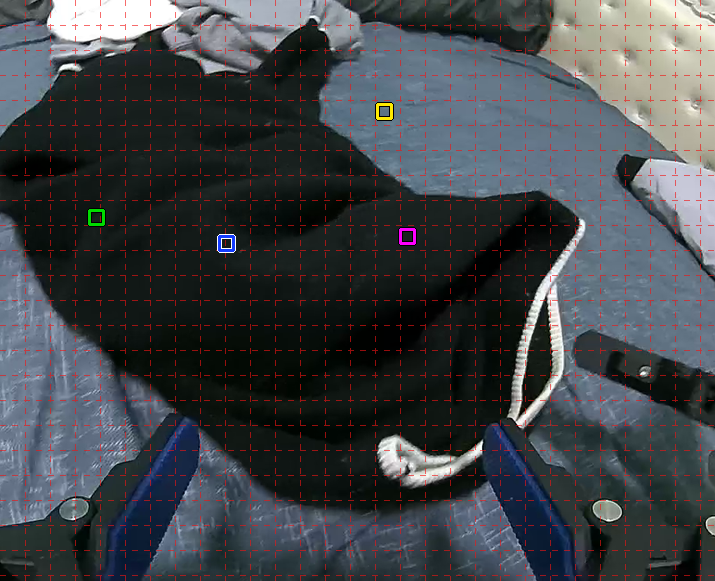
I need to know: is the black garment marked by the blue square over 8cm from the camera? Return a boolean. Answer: True
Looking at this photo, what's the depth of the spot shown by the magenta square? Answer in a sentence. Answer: The camera sees the spot shown by the magenta square at a depth of 17.3cm.
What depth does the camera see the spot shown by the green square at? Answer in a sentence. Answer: Measured from the camera, the spot shown by the green square is 16.8cm away.
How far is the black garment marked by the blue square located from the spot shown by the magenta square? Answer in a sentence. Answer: Measured point to point, the black garment marked by the blue square and the spot shown by the magenta square are 7.1cm apart.
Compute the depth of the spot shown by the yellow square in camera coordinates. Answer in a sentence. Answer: Measured from the camera, the spot shown by the yellow square is 49.3cm away.
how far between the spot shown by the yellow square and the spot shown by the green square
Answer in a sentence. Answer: In the real scene, the spot shown by the yellow square and the spot shown by the green square are separated by 40.1cm, point to point.
